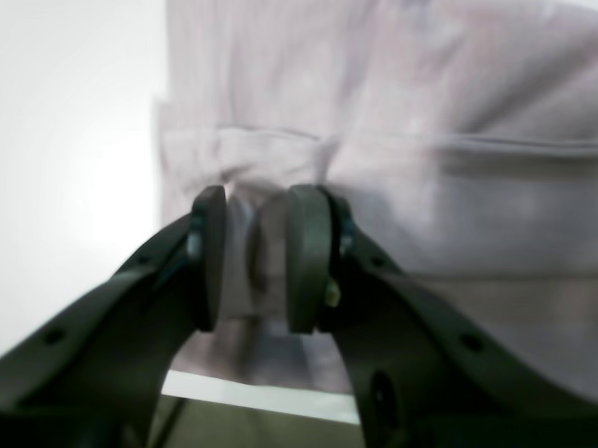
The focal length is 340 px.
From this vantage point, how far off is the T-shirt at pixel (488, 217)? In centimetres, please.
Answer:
14.0cm
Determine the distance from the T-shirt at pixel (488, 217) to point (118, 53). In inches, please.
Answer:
6.5in
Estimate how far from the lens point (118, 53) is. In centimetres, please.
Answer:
13.8cm
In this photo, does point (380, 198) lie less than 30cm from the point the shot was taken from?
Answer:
Yes
